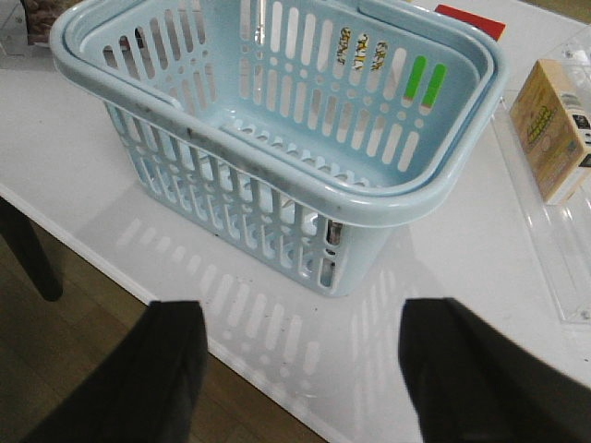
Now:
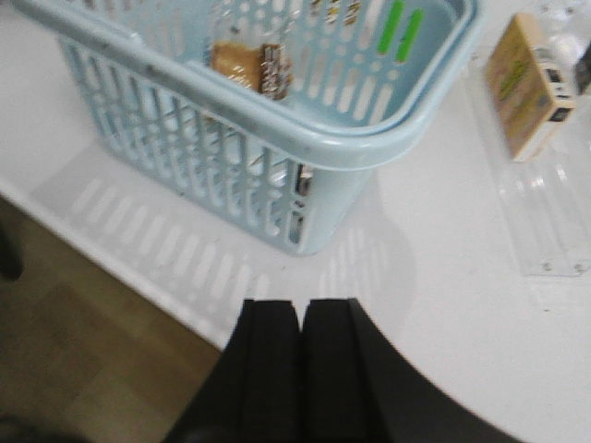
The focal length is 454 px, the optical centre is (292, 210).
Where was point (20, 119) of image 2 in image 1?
[69, 163]
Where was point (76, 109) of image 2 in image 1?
[120, 153]
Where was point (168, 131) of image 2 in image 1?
[205, 180]
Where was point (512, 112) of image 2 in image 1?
[542, 155]
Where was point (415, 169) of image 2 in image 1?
[444, 211]
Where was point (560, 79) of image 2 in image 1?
[588, 126]
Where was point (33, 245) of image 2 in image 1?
[72, 271]
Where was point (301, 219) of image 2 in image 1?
[333, 264]
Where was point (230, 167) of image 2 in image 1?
[263, 215]
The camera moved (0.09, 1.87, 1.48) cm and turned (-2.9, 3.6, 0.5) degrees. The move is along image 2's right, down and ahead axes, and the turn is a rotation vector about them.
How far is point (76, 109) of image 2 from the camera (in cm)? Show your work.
Match in image 1: (120, 153)
Lens distortion: small
With the camera's turn undone = (120, 153) rotated by (2.9, -3.6, -0.5) degrees = (84, 129)
Disparity in y = 129 - 109 = 20 px
Pixels from centre = 129 - 210 = -81 px
Depth = (focal length * move down - pixels from centre * move ahead) / disparity = (454 * 1.87 - (-81) * 1.48) / 20 = (848.98 - (-119.88)) / 20 = 968.86 / 20 = 48.4 cm
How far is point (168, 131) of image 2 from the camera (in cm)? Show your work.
Match in image 1: (205, 180)
Lens distortion: small
With the camera's turn undone = (205, 180) rotated by (2.9, -3.6, -0.5) degrees = (174, 157)
Disparity in y = 157 - 131 = 26 px
Pixels from centre = 157 - 210 = -53 px
Depth = (focal length * move down - pixels from centre * move ahead) / disparity = (454 * 1.87 - (-53) * 1.48) / 26 = (848.98 - (-78.44)) / 26 = 927.42 / 26 = 35.7 cm
